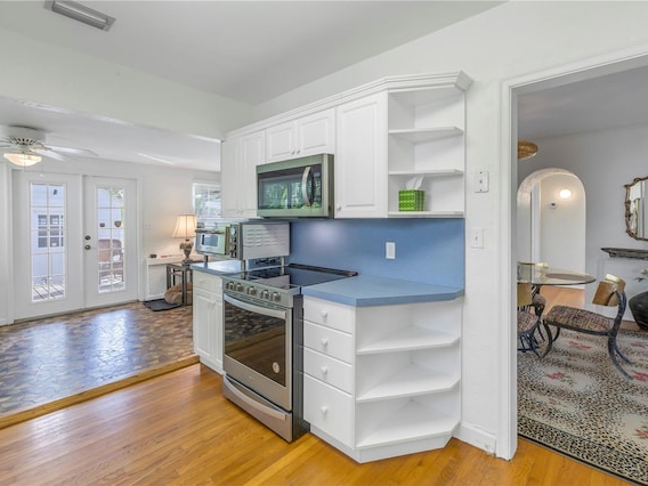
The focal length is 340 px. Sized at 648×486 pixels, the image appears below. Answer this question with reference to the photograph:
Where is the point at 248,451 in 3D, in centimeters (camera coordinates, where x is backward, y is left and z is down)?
(-205, 45, 125)

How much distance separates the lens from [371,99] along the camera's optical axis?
2084mm

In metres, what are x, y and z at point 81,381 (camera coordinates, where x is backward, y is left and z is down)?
(-2.92, 2.03, 1.16)

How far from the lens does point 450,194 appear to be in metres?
2.12

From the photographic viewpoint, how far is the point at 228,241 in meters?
2.75

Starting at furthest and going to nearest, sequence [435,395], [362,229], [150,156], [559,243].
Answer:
1. [559,243]
2. [150,156]
3. [362,229]
4. [435,395]

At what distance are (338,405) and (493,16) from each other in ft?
7.86

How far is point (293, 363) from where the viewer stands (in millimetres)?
2136

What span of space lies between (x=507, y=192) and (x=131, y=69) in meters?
2.88

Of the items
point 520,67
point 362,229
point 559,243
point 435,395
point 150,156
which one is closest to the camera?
point 520,67

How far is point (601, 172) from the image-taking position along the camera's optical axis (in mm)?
4529

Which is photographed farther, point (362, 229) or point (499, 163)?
point (362, 229)

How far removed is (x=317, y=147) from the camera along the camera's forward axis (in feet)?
7.91

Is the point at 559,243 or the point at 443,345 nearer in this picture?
the point at 443,345

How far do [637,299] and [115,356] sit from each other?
602 cm

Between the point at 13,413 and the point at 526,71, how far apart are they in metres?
3.88

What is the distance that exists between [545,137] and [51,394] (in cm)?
639

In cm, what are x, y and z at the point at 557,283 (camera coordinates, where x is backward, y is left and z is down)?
(-291, -205, 36)

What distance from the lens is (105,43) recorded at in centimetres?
234

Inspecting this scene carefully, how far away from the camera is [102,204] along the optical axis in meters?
5.47

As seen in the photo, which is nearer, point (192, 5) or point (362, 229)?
point (192, 5)

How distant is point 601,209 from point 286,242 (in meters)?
4.43

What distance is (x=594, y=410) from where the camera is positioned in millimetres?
2311
